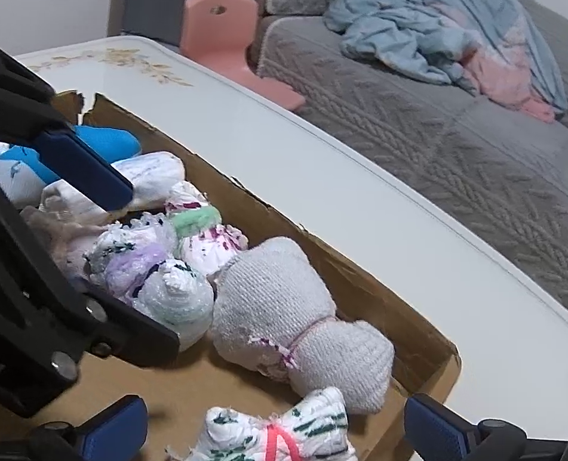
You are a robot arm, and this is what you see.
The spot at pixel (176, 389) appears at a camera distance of 19.3 centimeters.
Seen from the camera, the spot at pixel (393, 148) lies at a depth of 108.5 centimeters.
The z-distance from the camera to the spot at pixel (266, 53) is 122.7 centimeters.
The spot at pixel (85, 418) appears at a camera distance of 16.9 centimeters.
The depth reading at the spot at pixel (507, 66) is 114.3 centimeters.
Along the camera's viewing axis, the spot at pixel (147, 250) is 19.2 centimeters out.
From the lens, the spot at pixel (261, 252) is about 20.0 centimeters away.
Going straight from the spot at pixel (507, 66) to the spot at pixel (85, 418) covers 136.3 centimeters.
